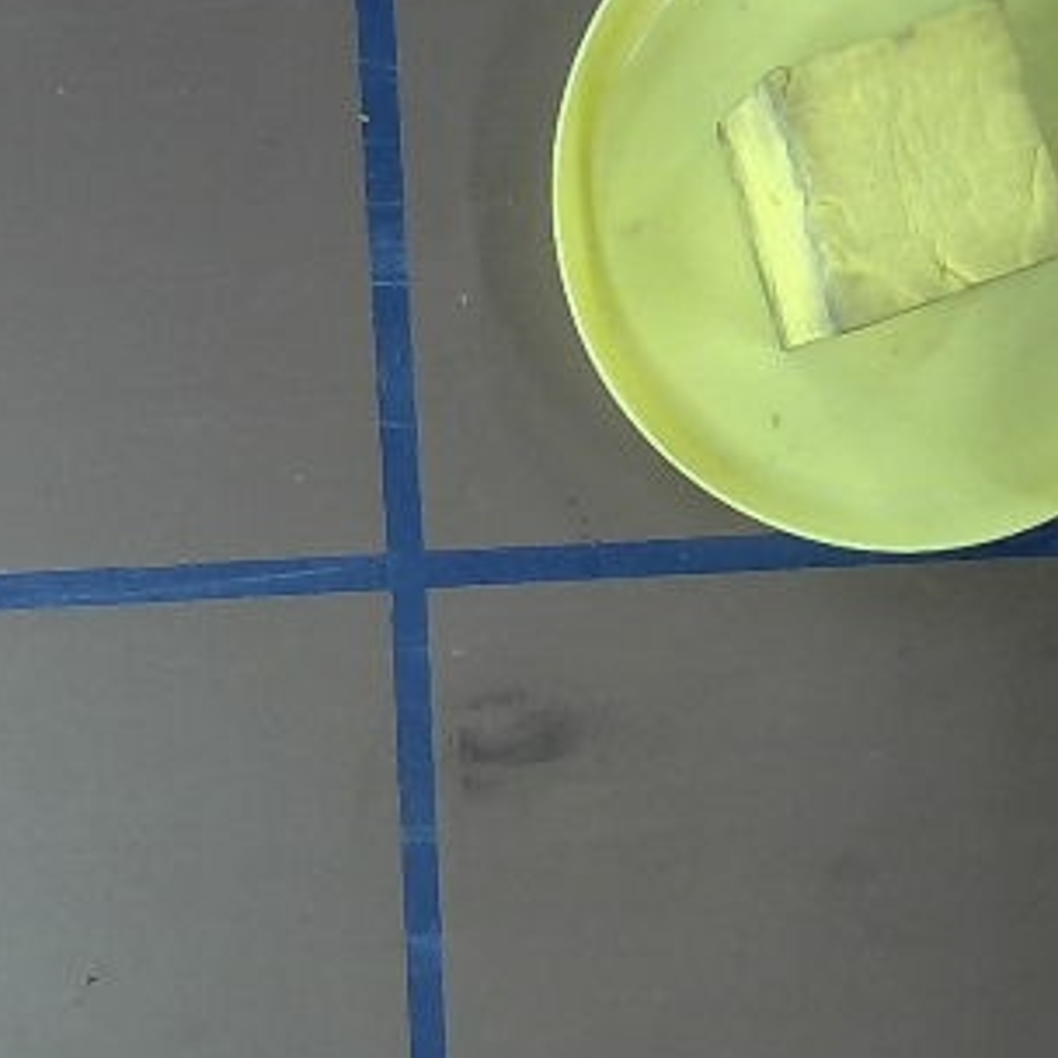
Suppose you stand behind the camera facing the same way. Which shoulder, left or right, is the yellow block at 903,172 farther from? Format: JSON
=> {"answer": "left"}
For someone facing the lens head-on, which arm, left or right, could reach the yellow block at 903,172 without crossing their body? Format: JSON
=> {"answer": "left"}
